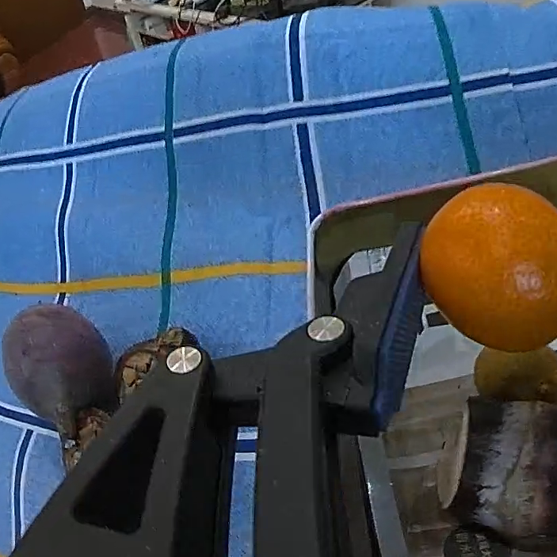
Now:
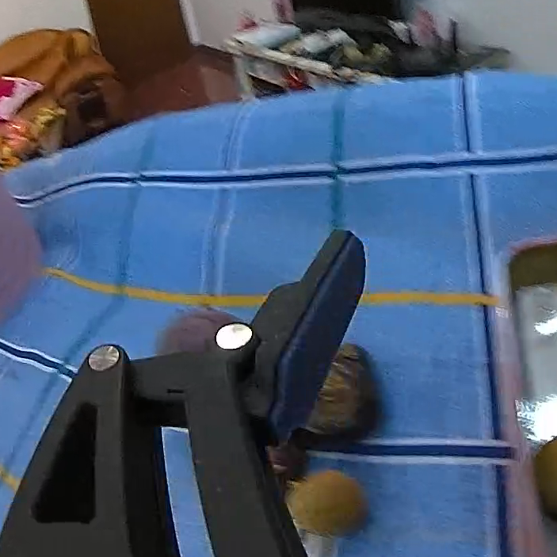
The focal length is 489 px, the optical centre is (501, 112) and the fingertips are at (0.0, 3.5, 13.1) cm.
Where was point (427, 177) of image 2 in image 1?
[257, 131]
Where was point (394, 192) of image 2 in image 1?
[226, 151]
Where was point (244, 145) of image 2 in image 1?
[85, 114]
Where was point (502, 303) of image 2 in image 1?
[328, 271]
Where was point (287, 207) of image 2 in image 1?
[125, 177]
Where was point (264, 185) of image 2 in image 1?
[103, 155]
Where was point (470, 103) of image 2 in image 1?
[302, 45]
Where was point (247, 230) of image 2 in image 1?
[90, 207]
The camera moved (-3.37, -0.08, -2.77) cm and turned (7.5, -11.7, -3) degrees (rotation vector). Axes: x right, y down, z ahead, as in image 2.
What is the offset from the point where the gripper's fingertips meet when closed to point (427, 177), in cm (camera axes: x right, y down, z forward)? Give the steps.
In image 1: (257, 131)
Lens distortion: too large to triangulate
Depth by eye ≈ 26.5 cm
Right of the camera = (x - centre x) · depth / focal length = (427 - 501) · 26.5 / 489 = -4.0 cm
Down from the camera = (y - centre y) · depth / focal length = (177 - 112) · 26.5 / 489 = 3.5 cm
From the fingertips = (right, down, depth) - fingertips = (-4.0, 3.5, 26.5) - (0.0, 3.5, 13.1) = (-4.0, 0.0, 13.4) cm
Between the fingers? no
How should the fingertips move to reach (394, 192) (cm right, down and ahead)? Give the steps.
In image 1: (226, 151)
Lens distortion: too large to triangulate
Depth by eye ≈ 26.3 cm
Right of the camera ≈ -5.9 cm
Down from the camera ≈ 4.5 cm
From the fingertips = (right, down, depth) - fingertips = (-5.9, 4.5, 26.3) - (0.0, 3.5, 13.1) = (-5.9, 1.0, 13.2) cm
Between the fingers? no
